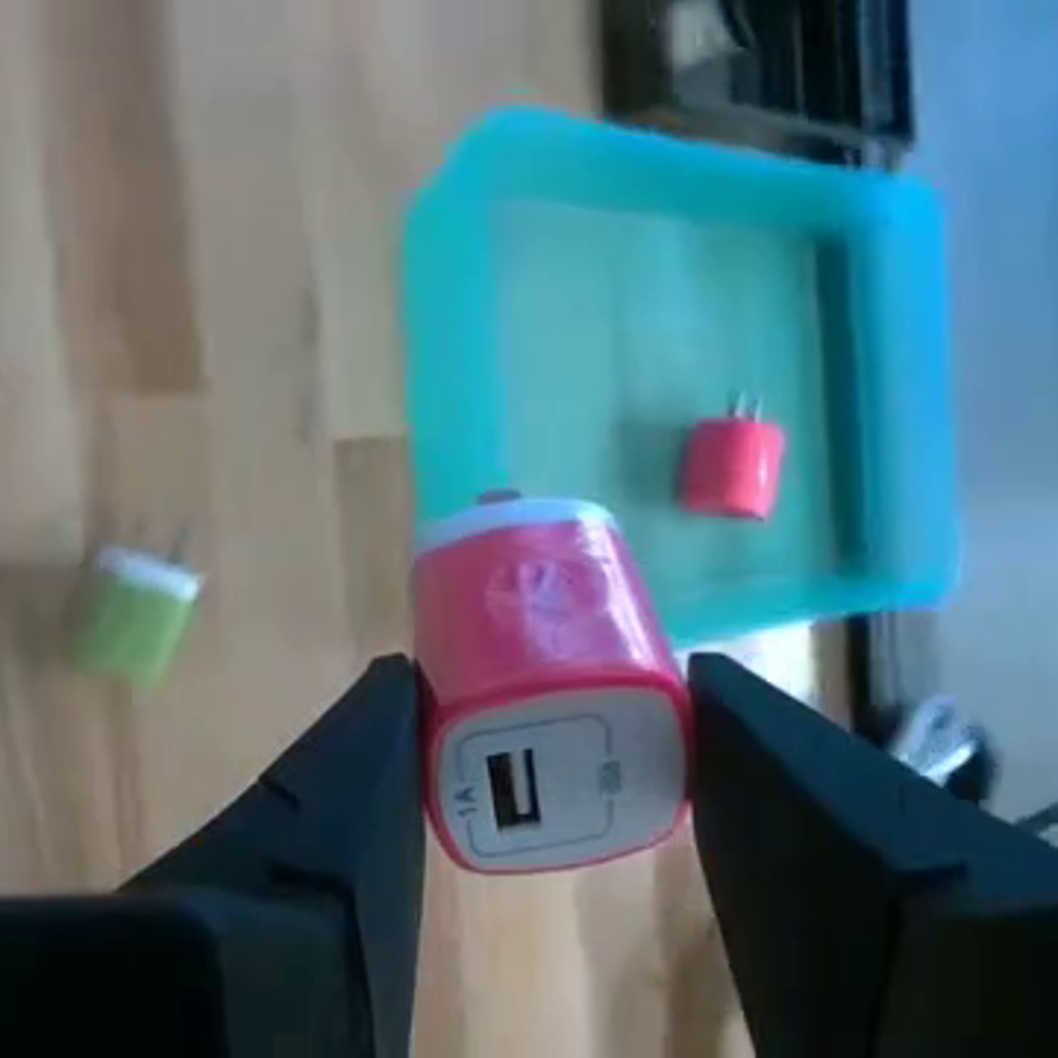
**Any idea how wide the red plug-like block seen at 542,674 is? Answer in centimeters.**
2.6 cm

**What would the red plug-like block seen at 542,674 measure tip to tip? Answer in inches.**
1.6 in

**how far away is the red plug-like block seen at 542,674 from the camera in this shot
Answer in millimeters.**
93 mm

